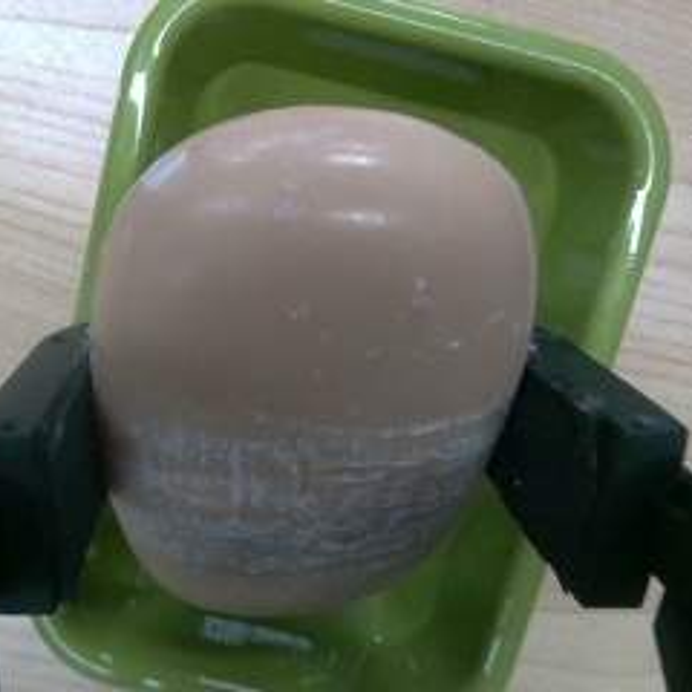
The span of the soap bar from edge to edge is 5.7 centimetres.
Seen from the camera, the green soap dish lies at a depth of 10.2 centimetres.
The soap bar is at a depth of 7.1 centimetres.
